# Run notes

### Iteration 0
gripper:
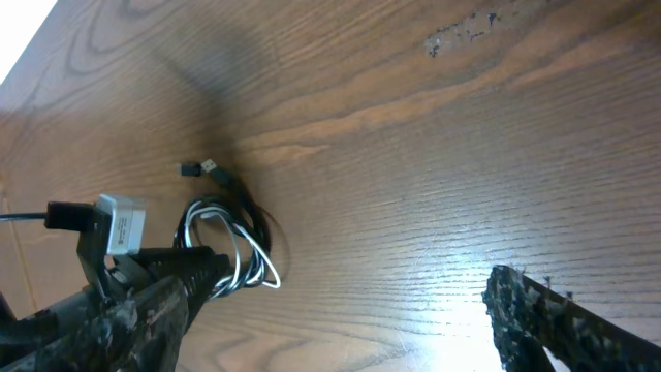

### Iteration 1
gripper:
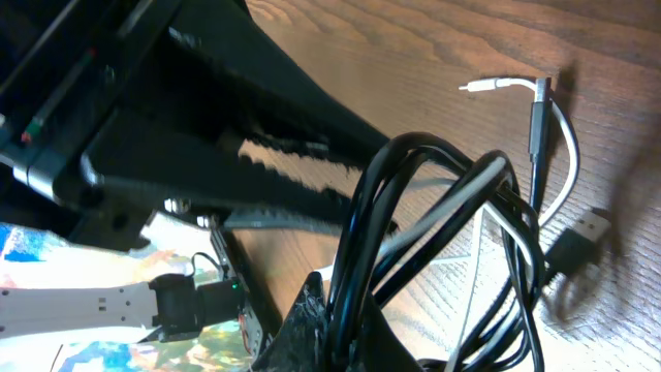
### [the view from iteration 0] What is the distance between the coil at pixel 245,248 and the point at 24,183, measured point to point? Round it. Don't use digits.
Sixty-nine centimetres


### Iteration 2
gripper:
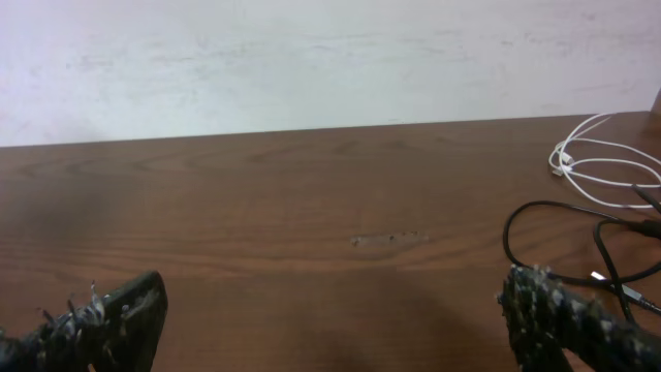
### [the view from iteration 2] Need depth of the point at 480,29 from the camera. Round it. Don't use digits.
Fifty-three centimetres

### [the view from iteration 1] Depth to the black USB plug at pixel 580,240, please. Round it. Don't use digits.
Seventeen centimetres


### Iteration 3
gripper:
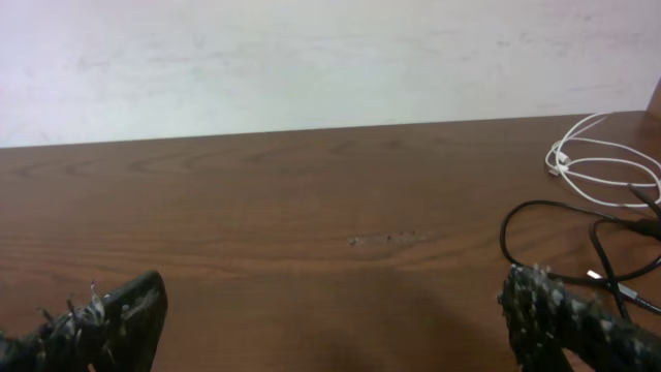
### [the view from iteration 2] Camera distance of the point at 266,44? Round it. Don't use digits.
Fifty-four centimetres

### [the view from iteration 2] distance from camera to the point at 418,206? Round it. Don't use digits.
Forty centimetres

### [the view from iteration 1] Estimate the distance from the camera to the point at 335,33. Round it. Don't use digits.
Thirty-five centimetres

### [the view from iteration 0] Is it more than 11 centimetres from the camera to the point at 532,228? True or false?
True

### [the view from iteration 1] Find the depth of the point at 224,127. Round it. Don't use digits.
Twelve centimetres

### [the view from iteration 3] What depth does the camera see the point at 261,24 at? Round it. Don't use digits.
Fifty-three centimetres

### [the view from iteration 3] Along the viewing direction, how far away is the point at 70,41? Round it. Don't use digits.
Fifty-four centimetres

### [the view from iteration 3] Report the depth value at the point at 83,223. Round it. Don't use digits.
Forty-two centimetres

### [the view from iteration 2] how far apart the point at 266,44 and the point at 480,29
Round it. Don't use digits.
Thirty-four centimetres

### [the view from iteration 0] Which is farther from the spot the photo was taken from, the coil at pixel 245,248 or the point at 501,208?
The coil at pixel 245,248

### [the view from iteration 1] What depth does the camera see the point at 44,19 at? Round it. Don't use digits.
Eight centimetres

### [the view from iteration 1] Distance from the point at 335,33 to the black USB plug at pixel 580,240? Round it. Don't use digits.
Twenty-eight centimetres

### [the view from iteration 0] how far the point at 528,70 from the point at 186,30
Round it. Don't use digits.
Thirty-four centimetres

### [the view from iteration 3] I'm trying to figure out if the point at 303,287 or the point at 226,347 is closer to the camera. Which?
The point at 226,347

